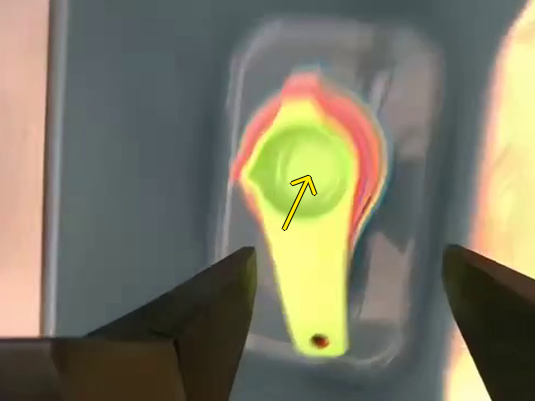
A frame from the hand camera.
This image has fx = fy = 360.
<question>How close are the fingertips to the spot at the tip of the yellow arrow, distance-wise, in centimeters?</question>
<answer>From the fingertips, the distance to the spot at the tip of the yellow arrow comes to 6.6 cm.</answer>
